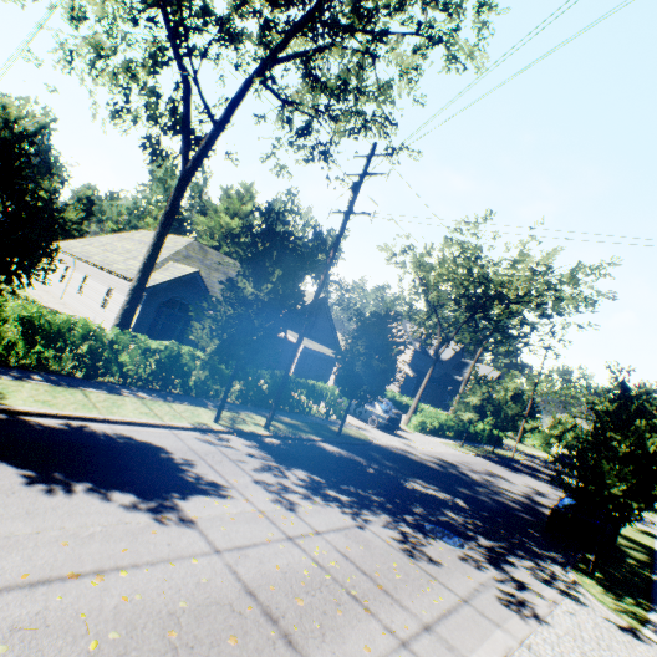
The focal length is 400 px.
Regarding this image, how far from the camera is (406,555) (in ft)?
30.7

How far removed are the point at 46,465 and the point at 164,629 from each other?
13.5 ft

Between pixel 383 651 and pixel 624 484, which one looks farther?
pixel 624 484

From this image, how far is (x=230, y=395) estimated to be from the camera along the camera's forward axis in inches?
680

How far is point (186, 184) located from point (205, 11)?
305 inches

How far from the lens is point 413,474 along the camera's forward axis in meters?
17.5

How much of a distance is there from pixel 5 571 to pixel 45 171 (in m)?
84.9

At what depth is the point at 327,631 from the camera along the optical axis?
5901 mm

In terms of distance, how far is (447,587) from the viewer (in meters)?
8.60

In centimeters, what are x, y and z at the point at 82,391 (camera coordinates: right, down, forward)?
(-712, 181, 1151)

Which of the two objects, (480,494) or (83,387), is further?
(480,494)

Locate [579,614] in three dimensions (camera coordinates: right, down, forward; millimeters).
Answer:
(5918, 6732, 9845)

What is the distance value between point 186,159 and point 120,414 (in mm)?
10861

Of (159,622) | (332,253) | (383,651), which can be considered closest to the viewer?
(159,622)

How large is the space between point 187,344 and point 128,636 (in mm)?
21682

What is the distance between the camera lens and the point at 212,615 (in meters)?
5.36

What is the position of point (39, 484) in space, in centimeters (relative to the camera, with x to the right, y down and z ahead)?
(-479, 258, 664)

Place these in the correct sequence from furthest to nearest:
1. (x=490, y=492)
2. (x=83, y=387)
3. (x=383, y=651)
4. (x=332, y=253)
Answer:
(x=490, y=492) > (x=332, y=253) > (x=83, y=387) > (x=383, y=651)

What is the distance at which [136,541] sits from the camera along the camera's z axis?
6186mm

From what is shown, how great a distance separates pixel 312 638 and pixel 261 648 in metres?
0.83

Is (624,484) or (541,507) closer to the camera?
(624,484)

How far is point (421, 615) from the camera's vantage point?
285 inches

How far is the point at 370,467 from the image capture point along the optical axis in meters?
15.9
